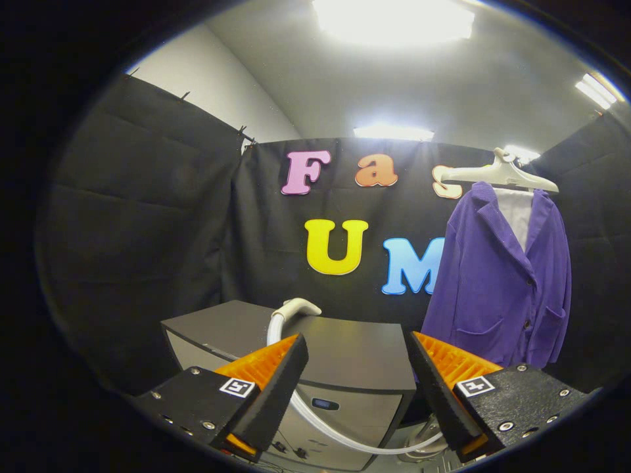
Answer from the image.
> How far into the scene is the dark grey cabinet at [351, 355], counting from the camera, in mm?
It's about 362mm away.
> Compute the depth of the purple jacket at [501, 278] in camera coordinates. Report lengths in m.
Roughly 0.331m.
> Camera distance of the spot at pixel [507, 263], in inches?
It's 12.9in away.
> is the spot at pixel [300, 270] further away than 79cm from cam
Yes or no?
yes
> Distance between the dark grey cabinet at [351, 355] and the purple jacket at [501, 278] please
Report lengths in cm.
I'd say 37.5cm.
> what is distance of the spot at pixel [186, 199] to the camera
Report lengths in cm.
It's 92.3cm away.
